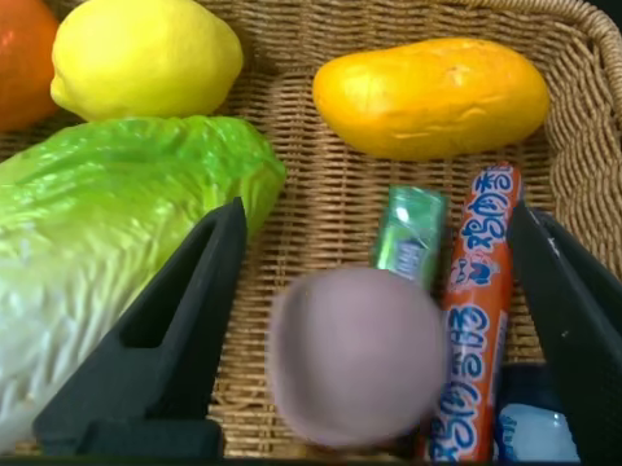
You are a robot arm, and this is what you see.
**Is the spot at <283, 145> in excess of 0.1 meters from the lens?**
Yep.

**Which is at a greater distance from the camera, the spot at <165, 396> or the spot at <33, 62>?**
The spot at <33, 62>.

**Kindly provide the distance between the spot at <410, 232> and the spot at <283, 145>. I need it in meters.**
About 0.096 meters.

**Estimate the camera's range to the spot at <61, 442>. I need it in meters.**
About 0.065 meters.

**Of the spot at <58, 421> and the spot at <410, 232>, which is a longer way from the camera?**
The spot at <410, 232>.

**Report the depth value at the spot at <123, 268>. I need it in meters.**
About 0.143 meters.

